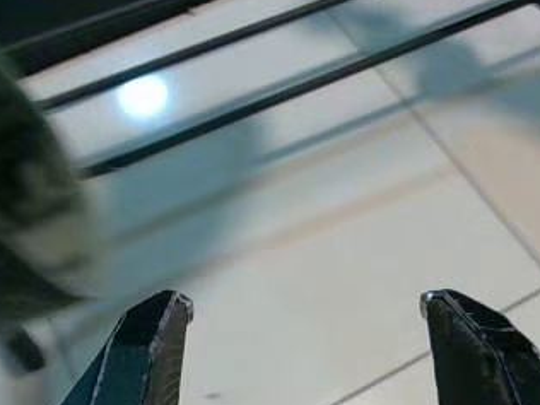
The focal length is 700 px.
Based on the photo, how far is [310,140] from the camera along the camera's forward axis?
0.873 m

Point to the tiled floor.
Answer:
(433, 240)

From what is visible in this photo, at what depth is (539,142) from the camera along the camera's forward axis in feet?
2.886

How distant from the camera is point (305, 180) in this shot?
846 millimetres

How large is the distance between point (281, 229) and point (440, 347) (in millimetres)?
706

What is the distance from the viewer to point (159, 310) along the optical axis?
0.095 m

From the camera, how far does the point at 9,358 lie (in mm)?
740

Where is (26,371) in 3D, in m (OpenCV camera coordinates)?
(-0.261, 0.181, 0.732)

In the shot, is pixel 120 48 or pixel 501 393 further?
pixel 120 48

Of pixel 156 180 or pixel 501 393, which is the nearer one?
pixel 501 393

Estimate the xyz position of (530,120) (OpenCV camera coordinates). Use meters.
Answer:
(0.339, -0.107, 0.900)

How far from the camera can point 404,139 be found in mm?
872

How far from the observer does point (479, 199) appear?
0.830m

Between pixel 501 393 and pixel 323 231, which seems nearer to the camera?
pixel 501 393

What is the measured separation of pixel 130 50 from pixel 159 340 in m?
0.935

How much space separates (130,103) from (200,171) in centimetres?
14.7

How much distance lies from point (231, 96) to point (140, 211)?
200 mm

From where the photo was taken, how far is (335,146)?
86.9 cm
